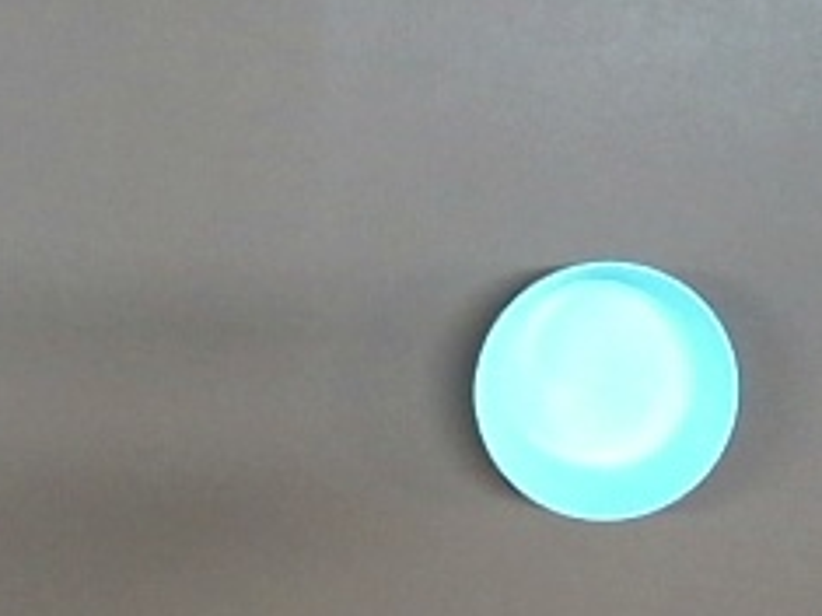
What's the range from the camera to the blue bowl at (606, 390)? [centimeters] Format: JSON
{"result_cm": 65.1}
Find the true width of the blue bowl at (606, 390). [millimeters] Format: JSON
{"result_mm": 121}
